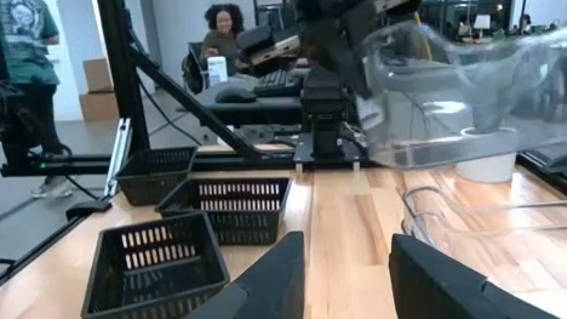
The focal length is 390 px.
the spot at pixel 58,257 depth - 49 cm
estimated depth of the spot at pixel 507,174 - 63 cm
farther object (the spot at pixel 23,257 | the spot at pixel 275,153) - the spot at pixel 275,153
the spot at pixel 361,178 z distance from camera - 68 cm
